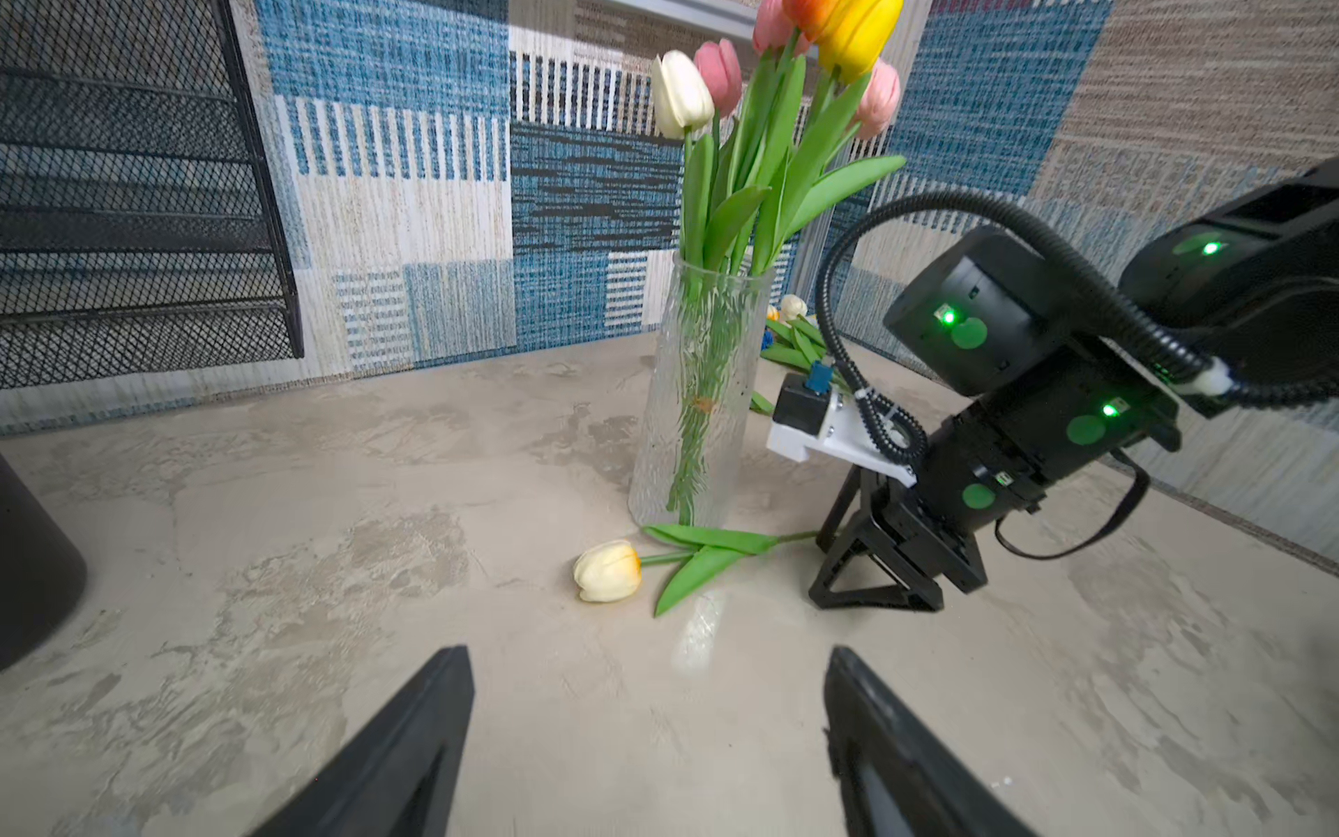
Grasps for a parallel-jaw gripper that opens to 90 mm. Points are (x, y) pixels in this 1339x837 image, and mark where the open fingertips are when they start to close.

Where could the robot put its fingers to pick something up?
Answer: [[565, 583], [647, 578]]

